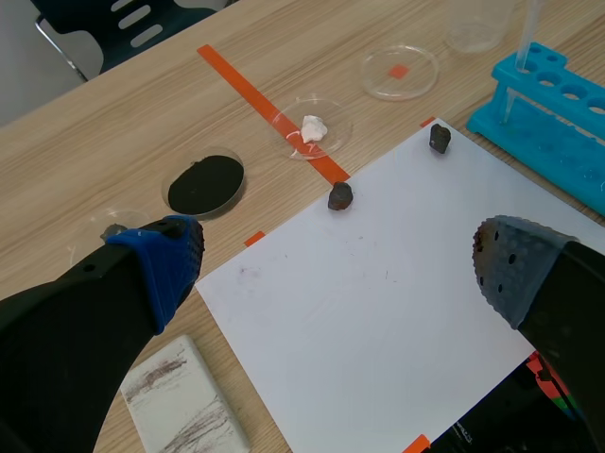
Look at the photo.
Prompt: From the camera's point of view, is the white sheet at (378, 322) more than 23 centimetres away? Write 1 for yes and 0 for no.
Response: 1

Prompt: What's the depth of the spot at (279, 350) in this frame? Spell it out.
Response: twenty-nine centimetres

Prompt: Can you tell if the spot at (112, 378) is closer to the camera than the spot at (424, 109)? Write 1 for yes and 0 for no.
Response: 1

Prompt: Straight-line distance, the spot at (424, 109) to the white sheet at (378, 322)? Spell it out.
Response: twenty-four centimetres

